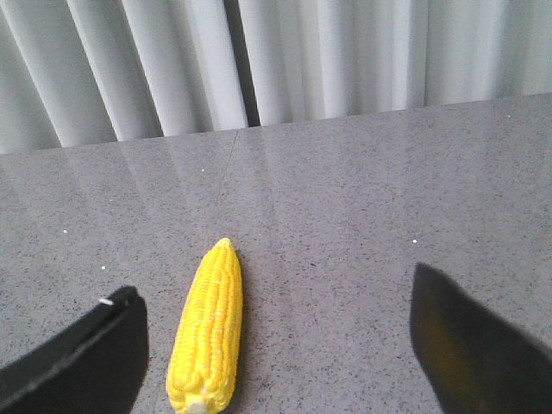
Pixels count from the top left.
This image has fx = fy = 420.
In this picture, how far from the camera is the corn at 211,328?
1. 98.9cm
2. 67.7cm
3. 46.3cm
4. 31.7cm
4.
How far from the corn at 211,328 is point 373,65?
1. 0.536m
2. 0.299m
1.
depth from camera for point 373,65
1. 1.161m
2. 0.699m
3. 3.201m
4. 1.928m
2.
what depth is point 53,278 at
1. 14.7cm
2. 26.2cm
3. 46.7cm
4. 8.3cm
3.
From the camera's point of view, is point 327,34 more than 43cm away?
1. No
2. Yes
2.
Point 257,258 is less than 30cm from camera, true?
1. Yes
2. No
2.
